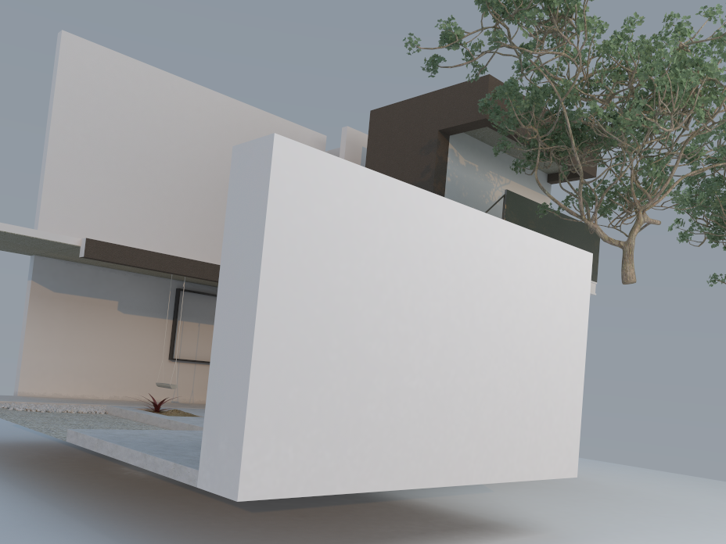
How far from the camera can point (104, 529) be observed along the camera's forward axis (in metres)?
5.65

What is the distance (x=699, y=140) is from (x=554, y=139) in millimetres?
2175

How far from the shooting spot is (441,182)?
12055mm

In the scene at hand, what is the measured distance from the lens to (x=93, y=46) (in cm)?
1159

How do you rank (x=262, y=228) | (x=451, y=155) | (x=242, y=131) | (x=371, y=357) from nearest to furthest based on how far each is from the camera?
(x=262, y=228) < (x=371, y=357) < (x=451, y=155) < (x=242, y=131)

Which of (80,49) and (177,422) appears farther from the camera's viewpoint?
(80,49)

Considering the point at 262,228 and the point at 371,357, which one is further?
the point at 371,357

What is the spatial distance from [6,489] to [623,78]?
8353mm

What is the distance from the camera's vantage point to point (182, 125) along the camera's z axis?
12.6 metres

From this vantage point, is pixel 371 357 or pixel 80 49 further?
pixel 80 49

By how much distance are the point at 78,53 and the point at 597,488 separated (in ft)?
36.0

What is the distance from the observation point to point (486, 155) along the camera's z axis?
1300 cm

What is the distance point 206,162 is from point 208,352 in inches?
139

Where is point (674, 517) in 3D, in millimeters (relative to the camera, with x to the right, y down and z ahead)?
(4130, 3241, 8949)

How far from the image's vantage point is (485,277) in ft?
19.9

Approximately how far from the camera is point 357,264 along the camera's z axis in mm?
5004

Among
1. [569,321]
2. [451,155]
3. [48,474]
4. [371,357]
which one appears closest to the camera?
[371,357]

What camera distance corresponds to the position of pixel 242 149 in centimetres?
480

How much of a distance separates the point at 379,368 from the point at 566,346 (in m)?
2.68

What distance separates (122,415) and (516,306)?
18.2 feet

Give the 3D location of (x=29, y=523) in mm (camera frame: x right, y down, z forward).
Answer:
(-2807, 2110, 5627)

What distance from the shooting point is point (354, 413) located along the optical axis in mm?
4911

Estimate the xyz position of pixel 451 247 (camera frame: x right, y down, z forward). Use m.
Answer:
(0.73, -0.20, 5.75)
